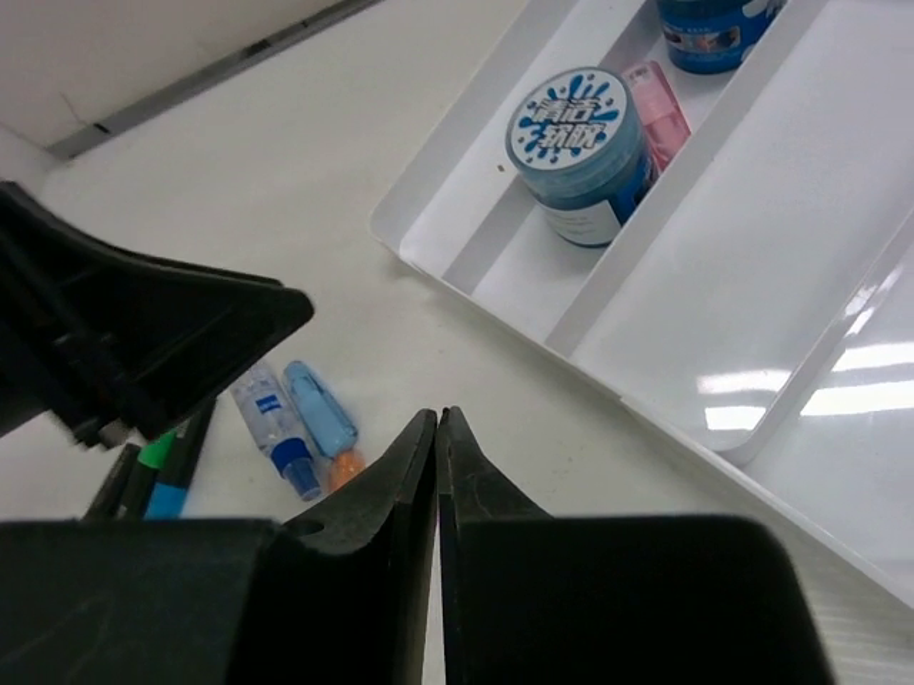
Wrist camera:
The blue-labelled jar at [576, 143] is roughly 60 mm across.
